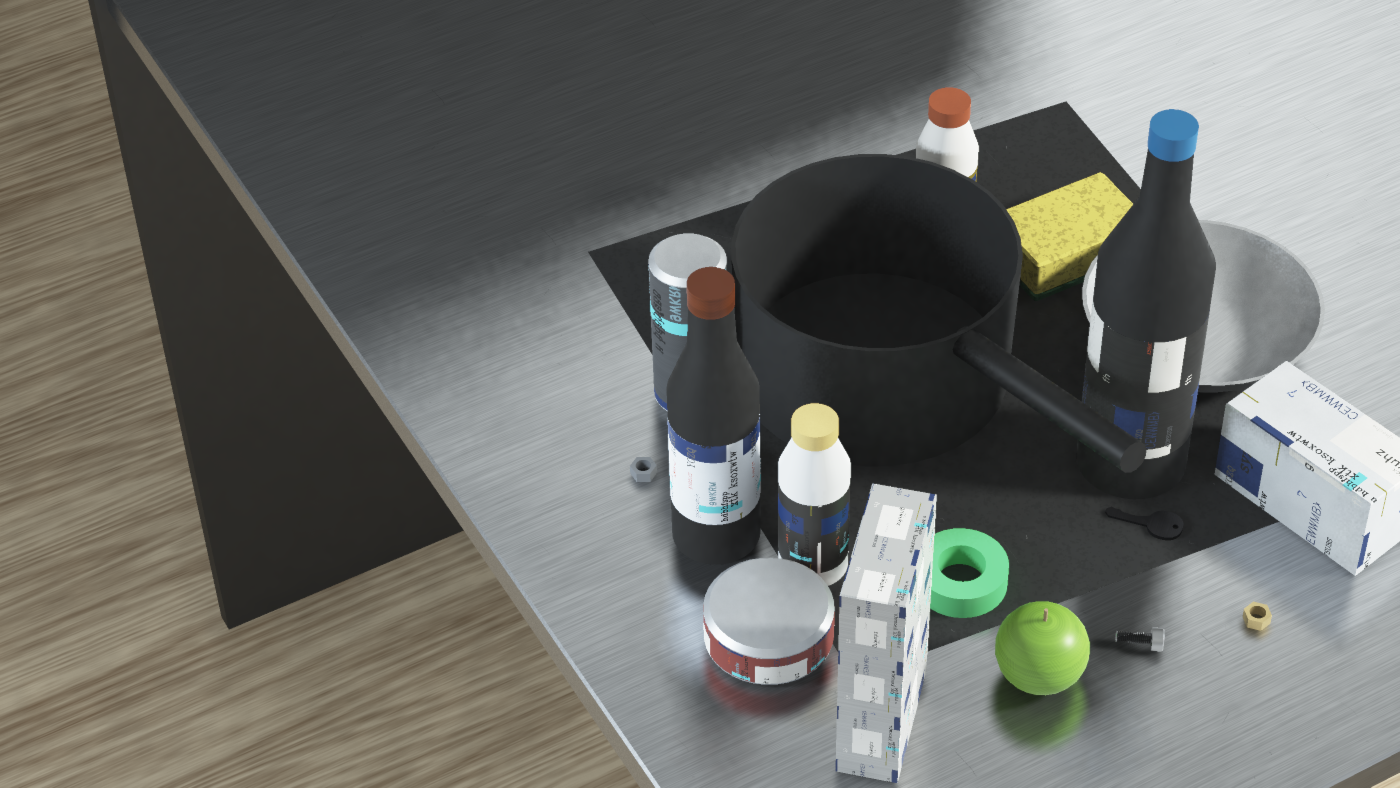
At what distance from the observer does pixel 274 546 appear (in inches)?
114.85

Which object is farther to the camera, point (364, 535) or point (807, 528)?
point (364, 535)

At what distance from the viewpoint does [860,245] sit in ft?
6.834

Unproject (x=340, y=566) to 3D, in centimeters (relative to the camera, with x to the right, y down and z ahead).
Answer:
(-37.7, 18.1, 298.9)

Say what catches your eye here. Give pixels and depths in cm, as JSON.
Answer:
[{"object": "key", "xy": [1153, 522], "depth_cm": 192.7}, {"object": "bottle", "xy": [1151, 318], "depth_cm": 182.4}]

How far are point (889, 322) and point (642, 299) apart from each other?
7.19 inches

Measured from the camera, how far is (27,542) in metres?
3.053

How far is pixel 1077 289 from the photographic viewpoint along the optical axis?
209.2 centimetres

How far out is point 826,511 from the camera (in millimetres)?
1843

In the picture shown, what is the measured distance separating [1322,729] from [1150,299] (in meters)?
0.293

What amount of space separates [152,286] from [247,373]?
0.516 feet

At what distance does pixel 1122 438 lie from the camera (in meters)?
1.788

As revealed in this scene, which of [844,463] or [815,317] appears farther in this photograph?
[815,317]

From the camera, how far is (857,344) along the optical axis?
205.0 cm

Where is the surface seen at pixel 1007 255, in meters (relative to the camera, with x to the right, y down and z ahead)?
(0.215, -0.097, 1.993)

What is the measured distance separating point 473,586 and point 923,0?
94.4cm

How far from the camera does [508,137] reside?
2.225m
